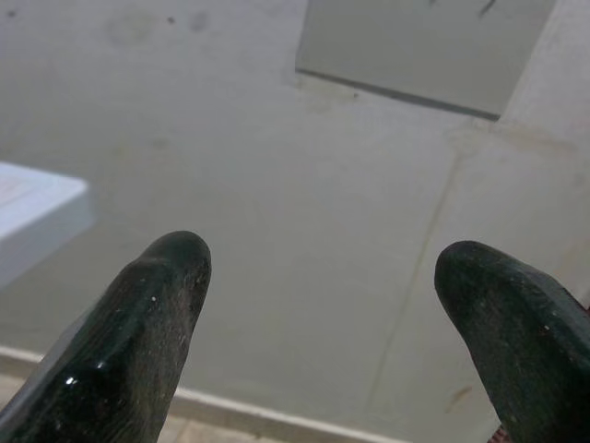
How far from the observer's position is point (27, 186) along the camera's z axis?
357 millimetres

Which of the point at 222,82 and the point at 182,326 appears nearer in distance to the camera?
the point at 182,326

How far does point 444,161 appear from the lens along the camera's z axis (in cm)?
57.8

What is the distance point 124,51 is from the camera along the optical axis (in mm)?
544

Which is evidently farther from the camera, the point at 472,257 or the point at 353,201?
the point at 353,201

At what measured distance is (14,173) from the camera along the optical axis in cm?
37.7

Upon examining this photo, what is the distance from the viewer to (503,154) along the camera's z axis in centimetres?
56.6

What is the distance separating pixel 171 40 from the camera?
53.3 centimetres

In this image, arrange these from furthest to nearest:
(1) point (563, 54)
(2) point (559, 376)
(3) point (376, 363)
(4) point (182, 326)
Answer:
(3) point (376, 363) → (1) point (563, 54) → (4) point (182, 326) → (2) point (559, 376)

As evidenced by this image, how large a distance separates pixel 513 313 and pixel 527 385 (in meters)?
0.01

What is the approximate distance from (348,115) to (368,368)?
52.9 cm

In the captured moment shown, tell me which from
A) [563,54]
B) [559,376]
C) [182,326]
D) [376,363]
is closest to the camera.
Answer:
[559,376]

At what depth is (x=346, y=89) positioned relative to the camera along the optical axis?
542 mm

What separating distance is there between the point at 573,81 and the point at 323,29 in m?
0.35

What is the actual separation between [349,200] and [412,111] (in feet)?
0.55

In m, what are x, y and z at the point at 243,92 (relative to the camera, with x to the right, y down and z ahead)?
(-0.086, -0.190, 0.556)

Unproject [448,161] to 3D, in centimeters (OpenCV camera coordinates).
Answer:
(22.4, -9.1, 57.8)

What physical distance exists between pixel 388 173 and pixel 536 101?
8.85 inches

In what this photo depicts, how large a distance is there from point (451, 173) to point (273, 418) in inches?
26.37

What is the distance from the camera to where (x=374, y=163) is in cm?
58.9

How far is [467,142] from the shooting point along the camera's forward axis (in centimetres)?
56.2

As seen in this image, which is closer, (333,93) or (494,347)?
(494,347)

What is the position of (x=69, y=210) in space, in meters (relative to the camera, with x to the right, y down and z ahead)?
(-0.219, -0.010, 0.350)
